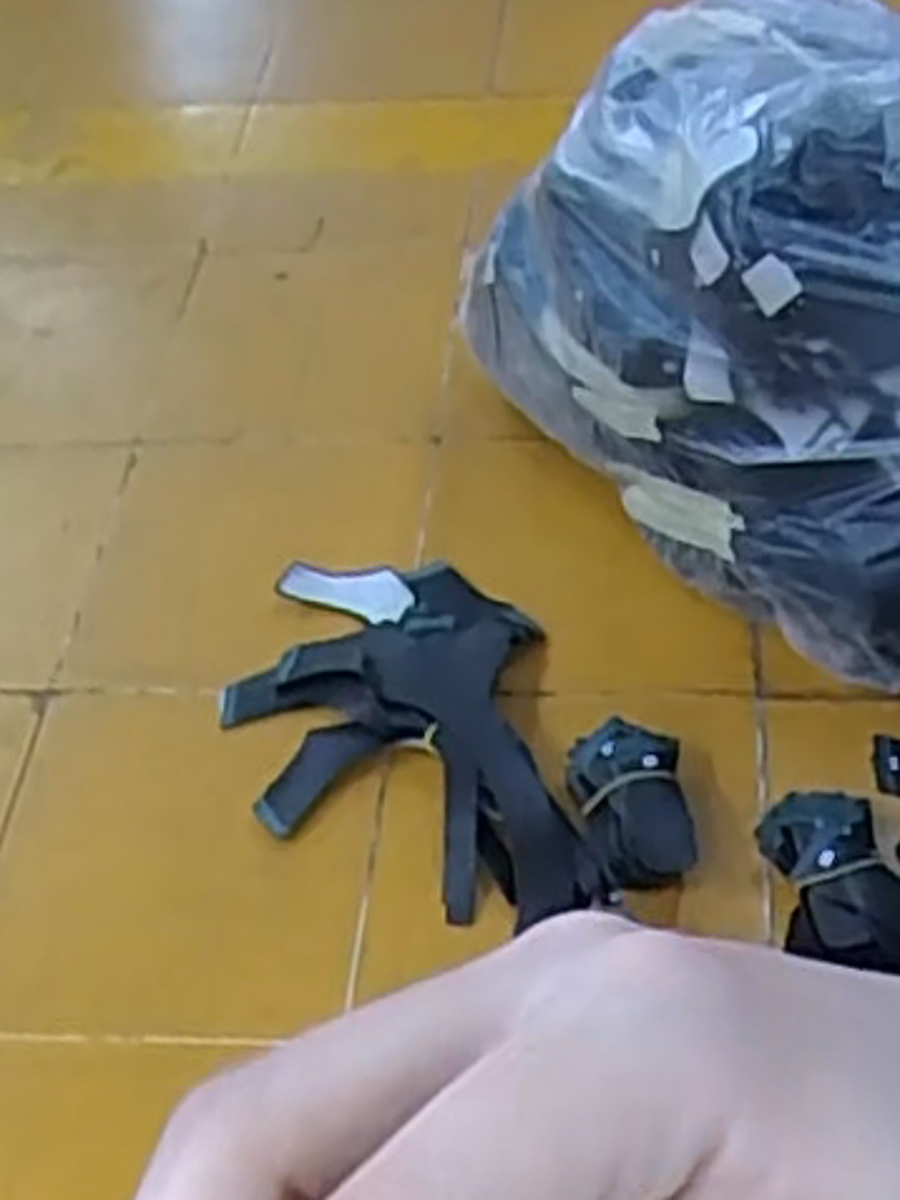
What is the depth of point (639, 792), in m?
0.767
